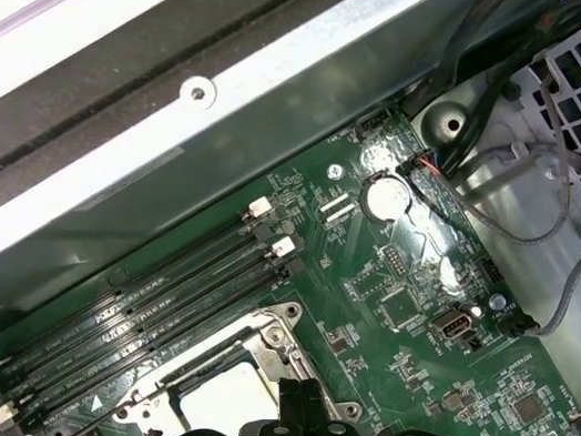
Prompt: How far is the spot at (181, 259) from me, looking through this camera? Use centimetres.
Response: roughly 20.6 cm

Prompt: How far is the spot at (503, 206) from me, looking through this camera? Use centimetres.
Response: roughly 23.2 cm

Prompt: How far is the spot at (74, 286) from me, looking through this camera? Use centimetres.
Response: roughly 20.5 cm

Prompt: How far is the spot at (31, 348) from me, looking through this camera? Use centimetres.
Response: roughly 20.1 cm

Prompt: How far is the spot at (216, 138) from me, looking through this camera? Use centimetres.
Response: roughly 11.9 cm

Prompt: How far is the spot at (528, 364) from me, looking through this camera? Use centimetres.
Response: roughly 21.5 cm

